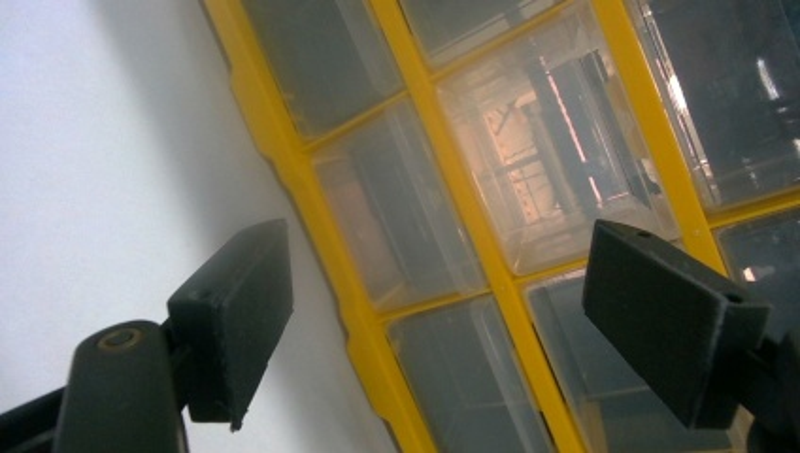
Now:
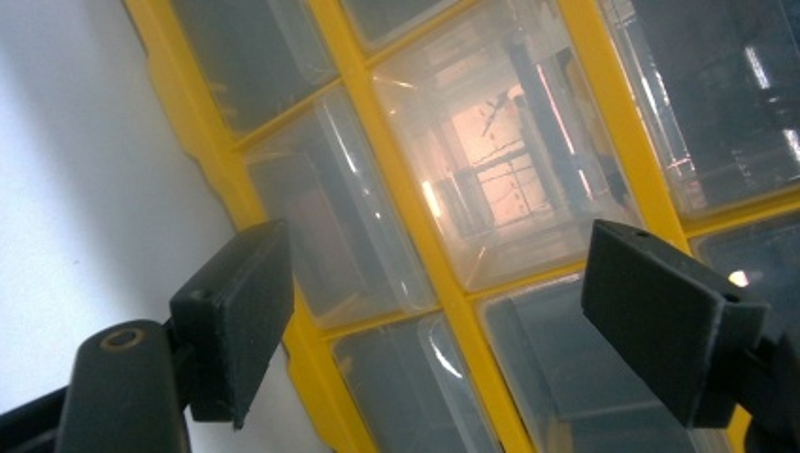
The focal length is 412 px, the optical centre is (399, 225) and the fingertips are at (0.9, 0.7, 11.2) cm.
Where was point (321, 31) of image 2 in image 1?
[392, 50]
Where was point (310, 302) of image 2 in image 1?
[368, 288]
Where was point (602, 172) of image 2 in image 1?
[620, 177]
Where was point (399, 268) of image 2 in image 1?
[455, 255]
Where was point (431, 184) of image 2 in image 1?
[480, 179]
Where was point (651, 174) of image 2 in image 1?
[678, 174]
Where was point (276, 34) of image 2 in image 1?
[349, 52]
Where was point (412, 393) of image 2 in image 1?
[462, 371]
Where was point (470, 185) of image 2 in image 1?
[506, 183]
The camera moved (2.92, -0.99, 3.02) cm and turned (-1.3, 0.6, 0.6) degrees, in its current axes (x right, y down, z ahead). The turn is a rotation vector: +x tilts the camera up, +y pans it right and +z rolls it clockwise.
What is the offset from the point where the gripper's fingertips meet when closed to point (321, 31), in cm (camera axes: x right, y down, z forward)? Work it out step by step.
Same point in image 1: (392, 50)
Lens distortion: small
Without the rotation = (392, 50) rotated by (1.3, -0.6, -0.6) degrees = (386, 39)
Parallax in x = 386 - 321 = 65 px
Pixels from centre = 386 - 399 = -13 px
Depth = (focal length · move right - pixels from centre · move ahead) / parallax = (412 · 2.92 - (-13) · 3.02) / 65 = (1203.04 - (-39.26)) / 65 = 1242.3 / 65 = 19.1 cm
Right of the camera = (x - centre x) · depth / focal length = (321 - 399) · 19.1 / 412 = -3.6 cm
Down from the camera = (y - centre y) · depth / focal length = (31 - 225) · 19.1 / 412 = -9.0 cm
Offset = (right, down, depth) - fingertips = (-3.6, -9.0, 19.1) - (0.9, 0.7, 11.2) = (-4.5, -9.7, 7.9) cm
Is that point where the fingertips would close? no
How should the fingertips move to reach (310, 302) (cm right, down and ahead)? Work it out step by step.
Same point in image 1: (368, 288)
Lens distortion: small
Without the rotation = (368, 288) rotated by (1.3, -0.6, -0.6) degrees = (364, 279)
Parallax in x = 364 - 310 = 54 px
Pixels from centre = 364 - 399 = -35 px
Depth = (focal length · move right - pixels from centre · move ahead) / parallax = (412 · 2.92 - (-35) · 3.02) / 54 = (1203.04 - (-105.7)) / 54 = 1308.74 / 54 = 24.2 cm
Right of the camera = (x - centre x) · depth / focal length = (310 - 399) · 24.2 / 412 = -5.2 cm
Down from the camera = (y - centre y) · depth / focal length = (302 - 225) · 24.2 / 412 = 4.5 cm
Offset = (right, down, depth) - fingertips = (-5.2, 4.5, 24.2) - (0.9, 0.7, 11.2) = (-6.1, 3.8, 13.0) cm
Is that point where the fingertips would close? no
